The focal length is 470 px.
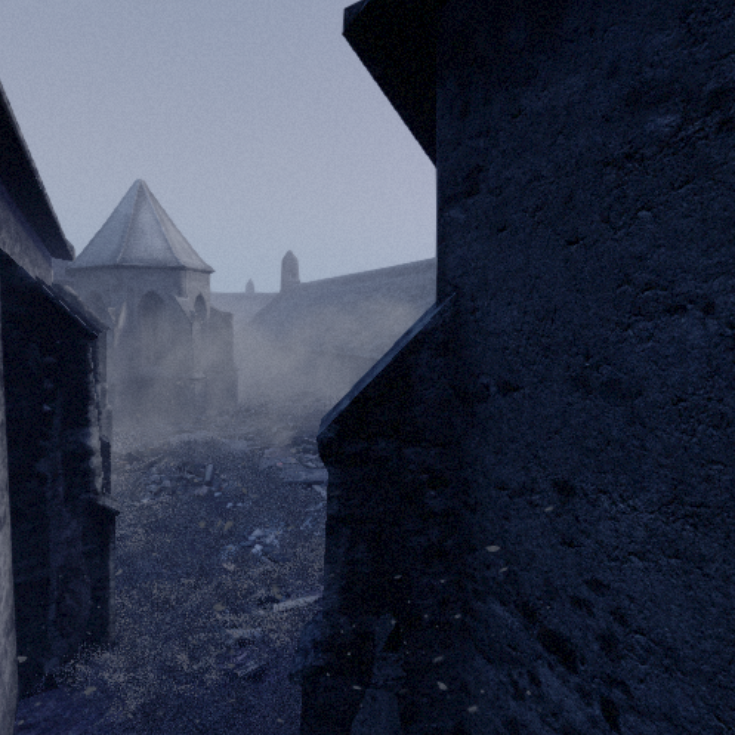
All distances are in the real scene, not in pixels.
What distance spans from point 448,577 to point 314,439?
1474 cm

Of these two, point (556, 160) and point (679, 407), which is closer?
point (679, 407)

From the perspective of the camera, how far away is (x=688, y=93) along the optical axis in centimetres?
213

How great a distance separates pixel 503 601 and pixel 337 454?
5.06 ft

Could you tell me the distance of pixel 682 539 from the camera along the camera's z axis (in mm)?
2318

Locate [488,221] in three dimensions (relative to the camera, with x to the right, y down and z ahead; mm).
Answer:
(852, -1035, 3271)

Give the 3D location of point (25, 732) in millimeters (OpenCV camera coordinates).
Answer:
(-4143, 4410, 5971)

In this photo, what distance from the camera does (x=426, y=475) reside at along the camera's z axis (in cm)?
369

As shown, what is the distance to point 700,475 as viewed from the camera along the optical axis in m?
2.23

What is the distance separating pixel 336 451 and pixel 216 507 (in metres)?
10.5

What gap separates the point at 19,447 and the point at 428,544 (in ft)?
18.2

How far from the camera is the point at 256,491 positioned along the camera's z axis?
526 inches

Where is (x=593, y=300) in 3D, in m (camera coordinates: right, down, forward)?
(1.26, -0.38, 2.62)

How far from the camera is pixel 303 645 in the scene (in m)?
4.05

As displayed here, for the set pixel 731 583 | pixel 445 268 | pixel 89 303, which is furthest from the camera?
pixel 89 303

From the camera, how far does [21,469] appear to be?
20.4ft

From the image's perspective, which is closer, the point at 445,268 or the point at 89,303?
the point at 445,268

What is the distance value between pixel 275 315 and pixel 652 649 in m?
47.4

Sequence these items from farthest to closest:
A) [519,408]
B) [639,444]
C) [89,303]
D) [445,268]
1. [89,303]
2. [445,268]
3. [519,408]
4. [639,444]

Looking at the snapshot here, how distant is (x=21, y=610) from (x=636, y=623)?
7.30 metres

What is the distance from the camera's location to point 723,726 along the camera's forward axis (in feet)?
7.32

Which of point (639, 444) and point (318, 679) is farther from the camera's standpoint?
point (318, 679)

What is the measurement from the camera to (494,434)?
3.36 metres
